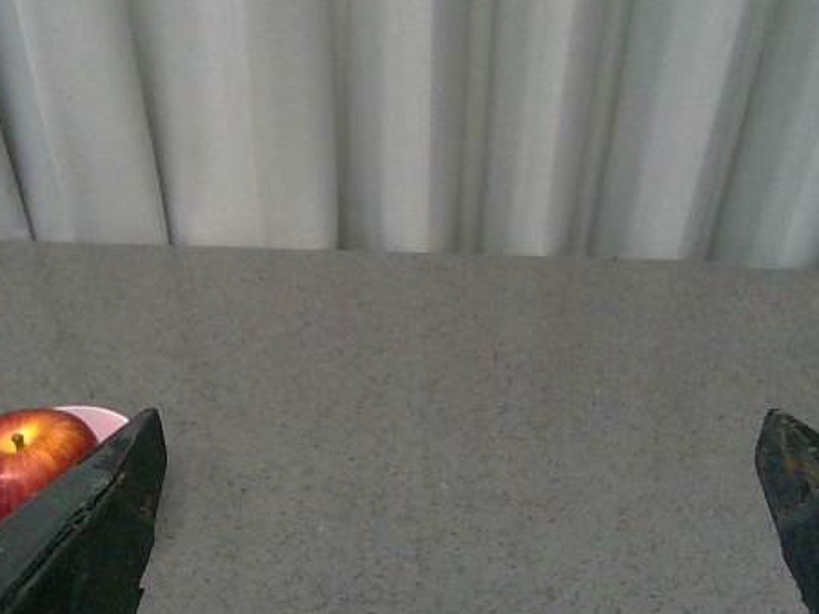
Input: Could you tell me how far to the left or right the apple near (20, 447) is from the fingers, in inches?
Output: From here, 8.0 in to the left.
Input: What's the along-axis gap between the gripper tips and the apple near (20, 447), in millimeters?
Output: About 206 mm.
